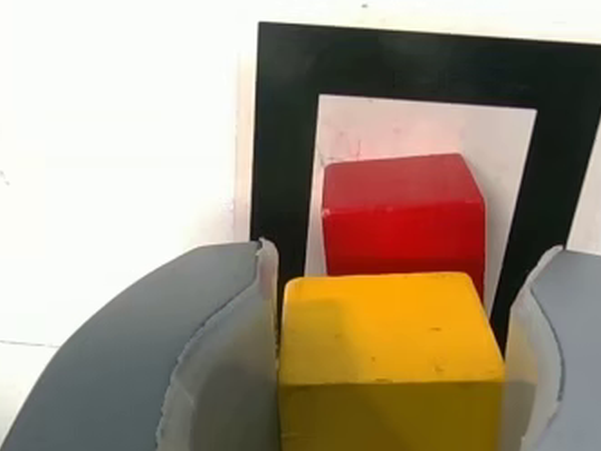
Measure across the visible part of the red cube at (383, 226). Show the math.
Actual span ≈ 4.0 cm
Edges: (323, 226), (484, 226)
Span in pixels = 484 − 323 = 161 px
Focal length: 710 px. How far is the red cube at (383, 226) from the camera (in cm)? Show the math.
Distance = focal length × actual span / span in pixels = 710 × 4.0 / 161 = 17.6 cm
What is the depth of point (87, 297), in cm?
23.7
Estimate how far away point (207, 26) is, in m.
0.193
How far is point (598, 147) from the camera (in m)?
0.201
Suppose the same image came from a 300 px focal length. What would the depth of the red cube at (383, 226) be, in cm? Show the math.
Distance = focal length × actual span / span in pixels = 300 × 4.0 / 161 = 7.5 cm
